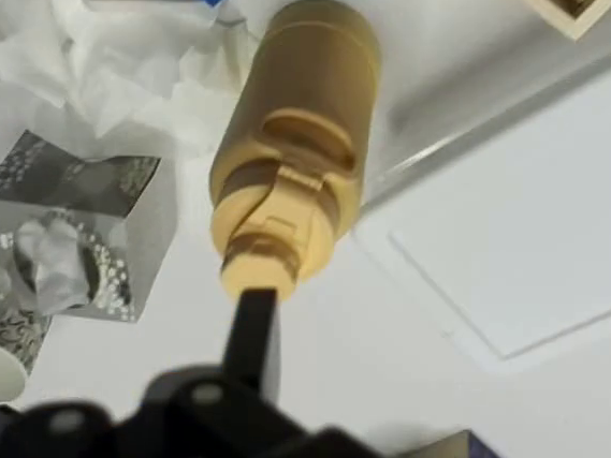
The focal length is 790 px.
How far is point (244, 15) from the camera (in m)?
0.593
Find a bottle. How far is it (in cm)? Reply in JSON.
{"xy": [304, 98], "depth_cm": 46.2}
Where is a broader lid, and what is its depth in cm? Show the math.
Position in the image: (315, 231)
Edge pixels: (213, 226), (335, 235)
Apparent size = sqrt((335 - 213)^2 + (235 - 226)^2) = 122 px
Real size: about 6.6 cm
Depth = focal length * real size / apparent size = 790 * 6.6 / 122 = 42.7 cm
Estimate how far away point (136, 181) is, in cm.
60.3
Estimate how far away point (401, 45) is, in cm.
59.2
